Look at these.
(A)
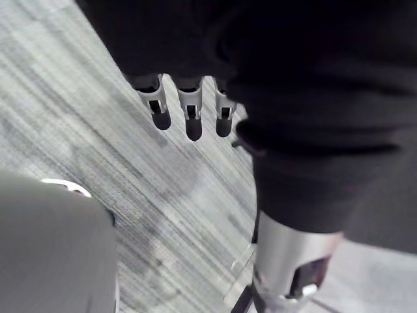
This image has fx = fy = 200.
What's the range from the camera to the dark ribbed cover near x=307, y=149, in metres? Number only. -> 0.060
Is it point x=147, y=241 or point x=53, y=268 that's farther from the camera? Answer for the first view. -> point x=147, y=241
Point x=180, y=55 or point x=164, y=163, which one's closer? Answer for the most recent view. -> point x=180, y=55
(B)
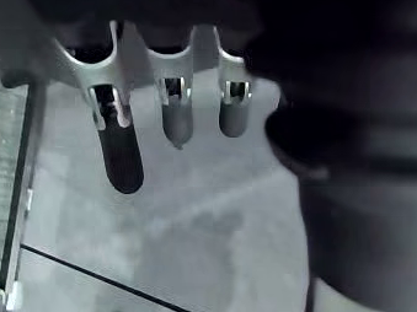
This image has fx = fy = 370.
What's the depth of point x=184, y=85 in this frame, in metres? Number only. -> 0.155
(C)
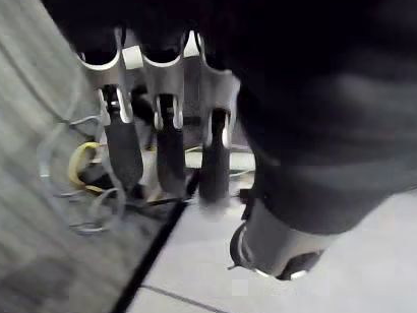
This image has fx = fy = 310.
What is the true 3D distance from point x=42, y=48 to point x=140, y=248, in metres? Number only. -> 0.577
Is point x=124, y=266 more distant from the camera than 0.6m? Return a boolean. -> True
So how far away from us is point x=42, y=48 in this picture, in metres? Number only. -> 0.653
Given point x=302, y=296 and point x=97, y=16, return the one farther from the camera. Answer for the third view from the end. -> point x=302, y=296
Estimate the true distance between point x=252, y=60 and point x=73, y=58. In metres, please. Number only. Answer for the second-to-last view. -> 0.073
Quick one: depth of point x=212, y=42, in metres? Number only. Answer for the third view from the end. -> 0.064
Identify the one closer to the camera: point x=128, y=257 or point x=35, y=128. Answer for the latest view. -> point x=35, y=128
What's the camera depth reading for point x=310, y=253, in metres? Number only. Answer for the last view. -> 0.159
